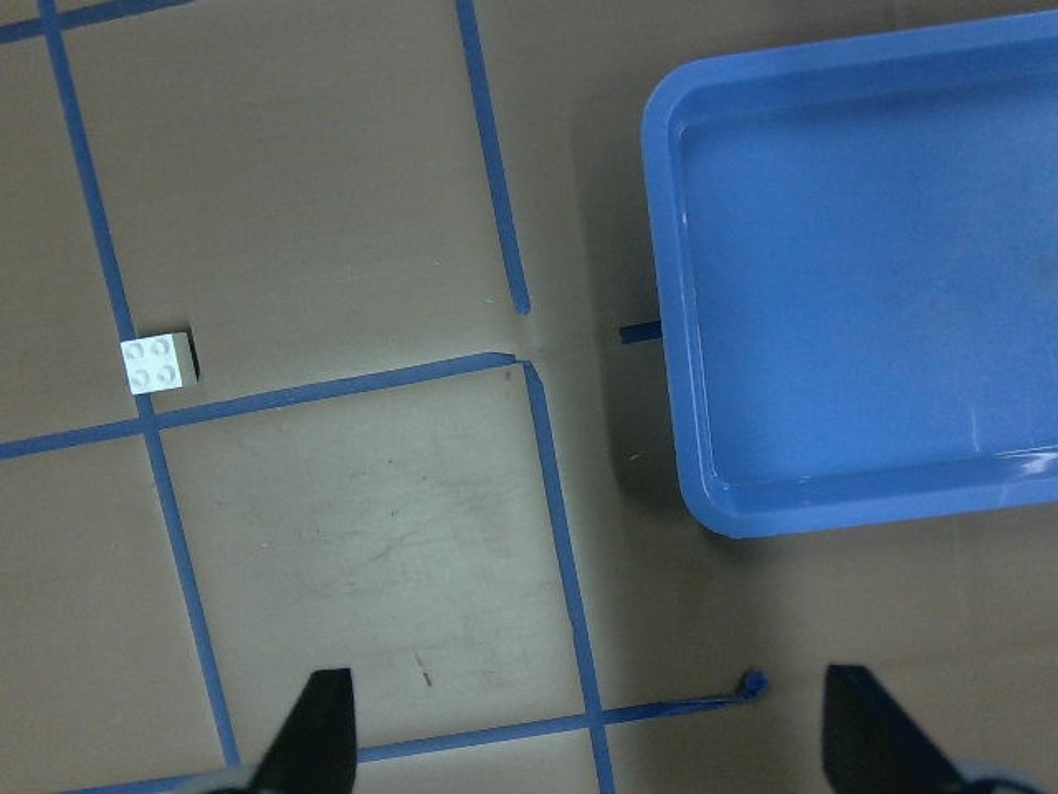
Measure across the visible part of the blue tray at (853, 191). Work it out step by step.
True size ≈ 26.5 cm
Edges: (845, 40), (898, 518)
Size in the image = sqrt((898 - 845)^2 + (518 - 40)^2) = 481 px
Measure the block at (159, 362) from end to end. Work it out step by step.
True size ≈ 4.1 cm
Edges: (126, 369), (191, 357)
Size in the image = sqrt((191 - 126)^2 + (369 - 357)^2) = 66 px
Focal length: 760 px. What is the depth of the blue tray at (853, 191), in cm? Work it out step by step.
Depth = focal length * true size / size in the image = 760 * 26.5 / 481 = 41.9 cm
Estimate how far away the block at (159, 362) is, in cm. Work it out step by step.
Depth = focal length * true size / size in the image = 760 * 4.1 / 66 = 47.2 cm
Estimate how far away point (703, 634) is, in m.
0.486
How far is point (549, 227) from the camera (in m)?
0.457
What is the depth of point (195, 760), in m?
0.509
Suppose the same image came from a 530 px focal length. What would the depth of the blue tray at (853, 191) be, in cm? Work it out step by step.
Depth = focal length * true size / size in the image = 530 * 26.5 / 481 = 29.2 cm
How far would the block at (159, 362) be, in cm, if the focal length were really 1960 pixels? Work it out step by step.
Depth = focal length * true size / size in the image = 1960 * 4.1 / 66 = 121.8 cm
